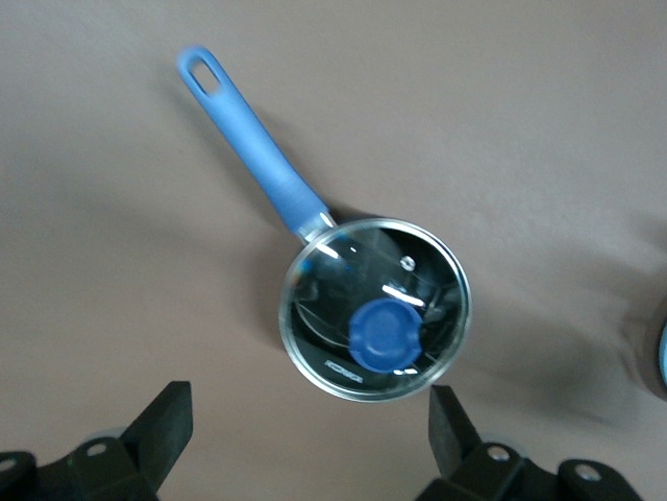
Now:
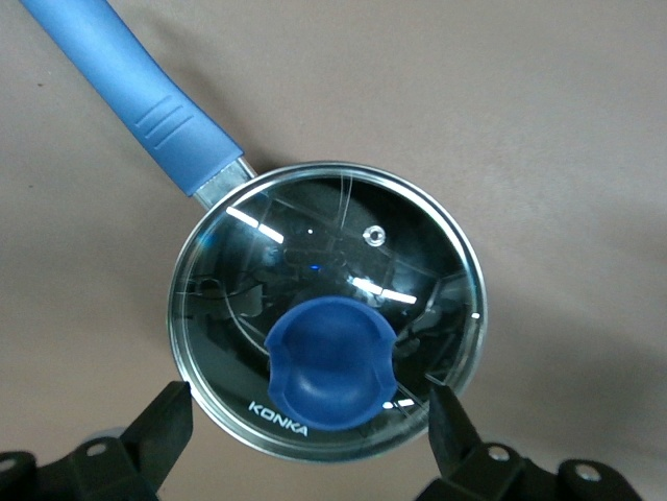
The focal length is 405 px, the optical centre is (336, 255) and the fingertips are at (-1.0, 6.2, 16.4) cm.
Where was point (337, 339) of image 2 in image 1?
[389, 322]
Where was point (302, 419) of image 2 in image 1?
[367, 366]
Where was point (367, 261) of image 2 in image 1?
[402, 278]
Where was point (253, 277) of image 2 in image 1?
[333, 287]
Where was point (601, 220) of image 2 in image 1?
[550, 251]
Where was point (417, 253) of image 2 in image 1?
[430, 272]
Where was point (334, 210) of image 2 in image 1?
[383, 247]
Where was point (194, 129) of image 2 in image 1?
[303, 196]
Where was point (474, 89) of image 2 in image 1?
[466, 161]
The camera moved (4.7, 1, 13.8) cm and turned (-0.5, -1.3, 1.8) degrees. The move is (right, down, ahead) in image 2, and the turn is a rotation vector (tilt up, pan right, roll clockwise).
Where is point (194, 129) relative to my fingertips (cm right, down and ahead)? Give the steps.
In image 1: (303, 196)
Lens distortion: small
Without the rotation = (303, 196) rotated by (0.5, 1.3, -1.8) degrees = (310, 193)
Shift in x = 310 − 194 = 116 px
Pixels from centre = 310 − 336 = -26 px
Depth = (focal length × move right − pixels from centre × move ahead) / shift = (405 × 4.7 − (-26) × 13.8) / 116 = (1903.5 − (-358.8)) / 116 = 2262.3 / 116 = 19.5 cm
Right of the camera = (x − centre x) × depth / focal length = (194 − 336) × 19.5 / 405 = -6.8 cm
Down from the camera = (y − centre y) × depth / focal length = (129 − 255) × 19.5 / 405 = -6.1 cm
Offset = (right, down, depth) − fingertips = (-6.8, -6.1, 19.5) − (-1.0, 6.2, 16.4) = (-5.8, -12.3, 3.1) cm
Would the fingertips close on that exact spot? no
